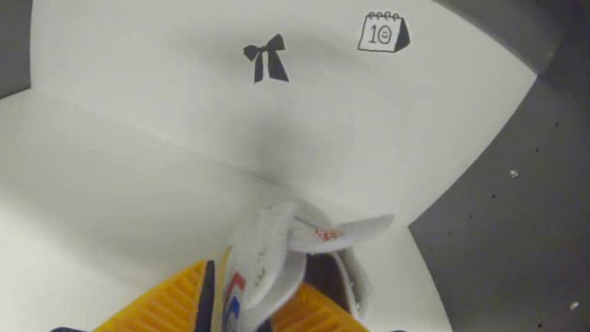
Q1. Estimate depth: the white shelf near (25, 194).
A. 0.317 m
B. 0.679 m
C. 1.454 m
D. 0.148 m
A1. D. 0.148 m

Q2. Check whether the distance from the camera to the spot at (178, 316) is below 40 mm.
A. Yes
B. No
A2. B. No

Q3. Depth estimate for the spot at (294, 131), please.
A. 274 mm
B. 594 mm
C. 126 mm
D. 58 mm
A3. A. 274 mm

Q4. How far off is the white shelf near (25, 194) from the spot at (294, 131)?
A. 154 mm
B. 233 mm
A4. B. 233 mm

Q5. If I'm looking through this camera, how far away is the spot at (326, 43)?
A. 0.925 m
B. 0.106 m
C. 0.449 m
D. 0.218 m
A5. D. 0.218 m

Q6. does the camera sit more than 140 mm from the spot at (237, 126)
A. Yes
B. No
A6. A. Yes

